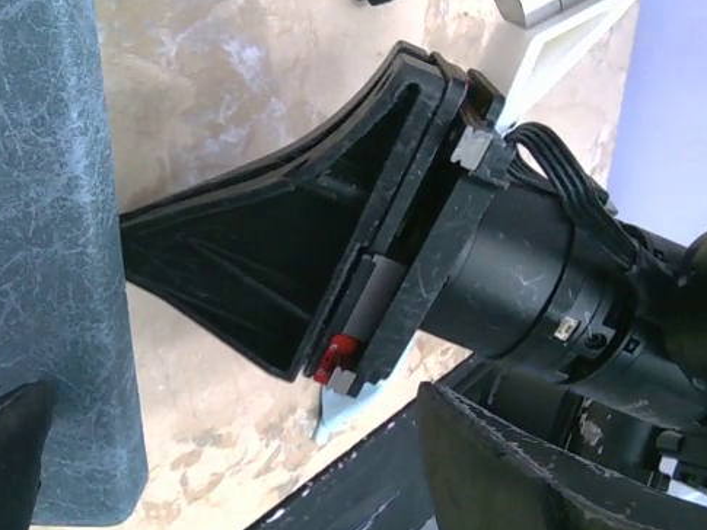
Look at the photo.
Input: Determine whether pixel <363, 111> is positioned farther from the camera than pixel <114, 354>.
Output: Yep
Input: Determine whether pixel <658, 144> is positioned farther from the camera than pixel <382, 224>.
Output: Yep
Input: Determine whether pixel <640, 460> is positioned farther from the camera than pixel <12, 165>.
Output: Yep
